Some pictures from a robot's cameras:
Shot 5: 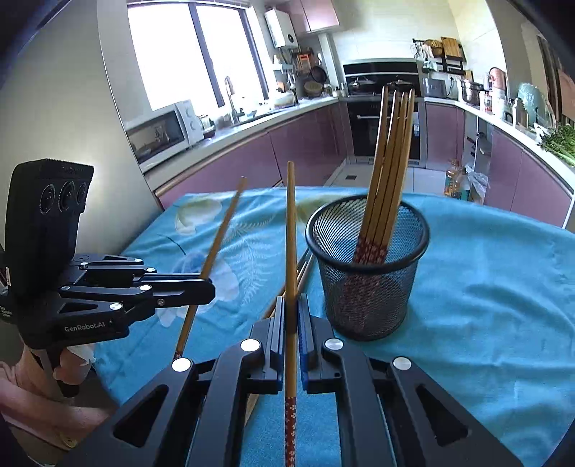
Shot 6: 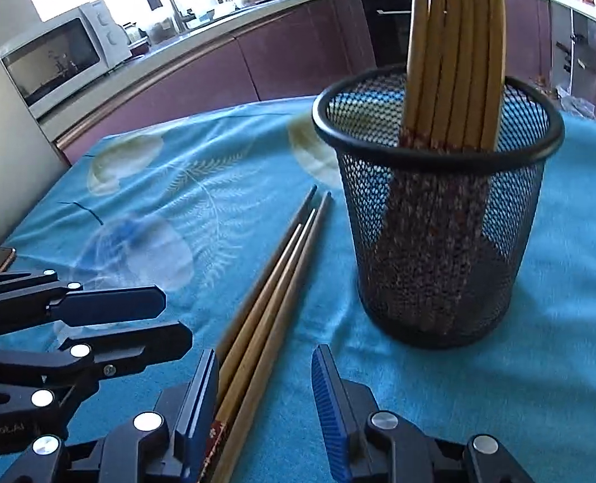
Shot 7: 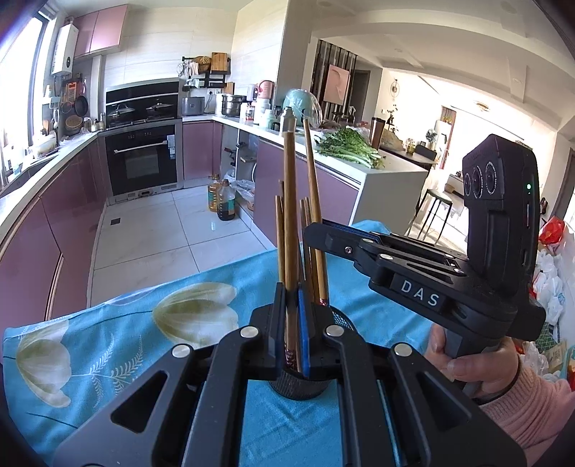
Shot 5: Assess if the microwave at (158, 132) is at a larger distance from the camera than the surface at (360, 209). Yes.
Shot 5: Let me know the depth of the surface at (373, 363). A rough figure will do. 71 mm.
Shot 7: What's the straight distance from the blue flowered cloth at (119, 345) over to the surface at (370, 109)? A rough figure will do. 4937 mm.
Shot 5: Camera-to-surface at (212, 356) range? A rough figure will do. 196 mm.
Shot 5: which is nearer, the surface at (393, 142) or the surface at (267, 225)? The surface at (393, 142).
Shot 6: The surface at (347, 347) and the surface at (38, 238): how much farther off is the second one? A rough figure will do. 174 mm.
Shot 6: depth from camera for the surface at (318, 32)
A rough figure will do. 1604 mm.
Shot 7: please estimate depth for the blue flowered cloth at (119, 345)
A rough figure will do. 218 mm.
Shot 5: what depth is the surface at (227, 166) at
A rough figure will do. 895 mm.
